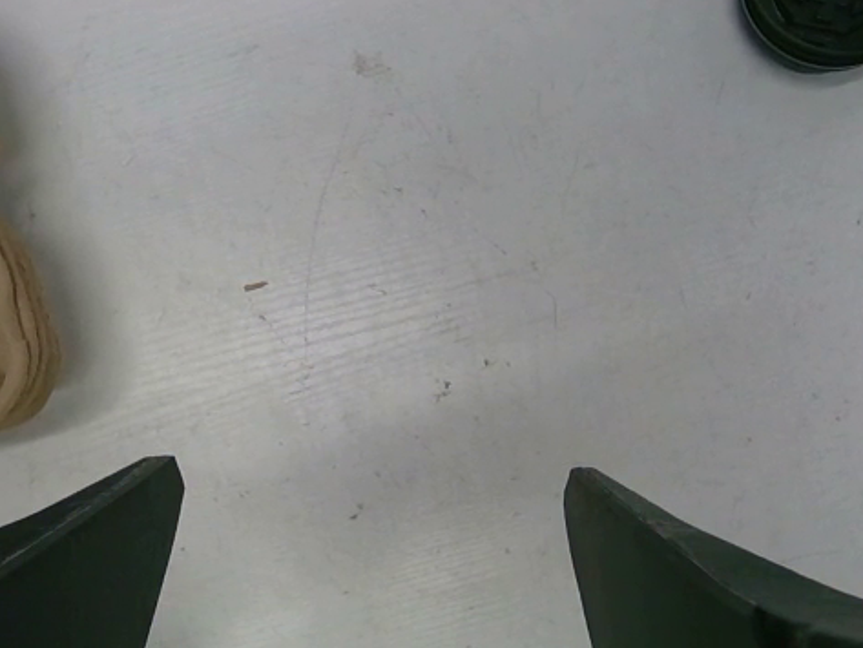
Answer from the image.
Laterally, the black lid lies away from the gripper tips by 21.7 cm to the right.
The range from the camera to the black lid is 35.2 cm.
